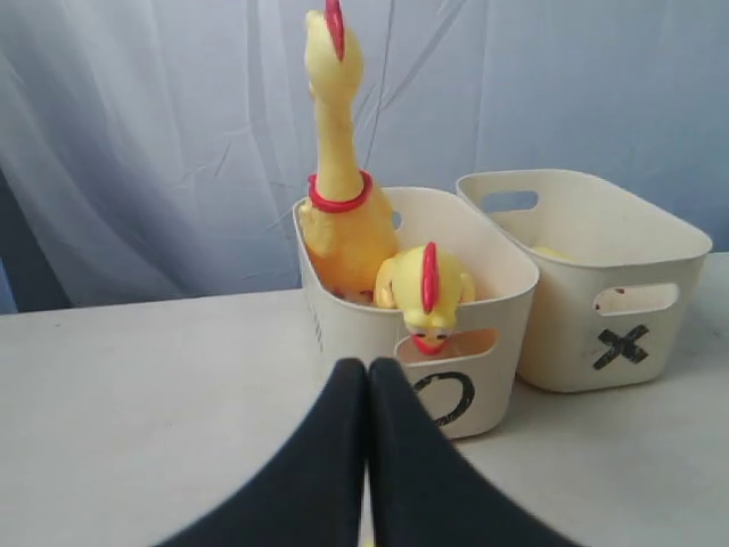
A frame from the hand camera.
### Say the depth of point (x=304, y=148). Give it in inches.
roughly 30 in

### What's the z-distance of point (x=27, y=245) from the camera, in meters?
roughly 0.92 m

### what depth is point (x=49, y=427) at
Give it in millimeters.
roughly 473 mm

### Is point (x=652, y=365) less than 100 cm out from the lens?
yes

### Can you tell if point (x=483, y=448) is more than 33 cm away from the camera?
yes

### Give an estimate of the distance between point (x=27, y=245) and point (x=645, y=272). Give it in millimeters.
roughly 902 mm

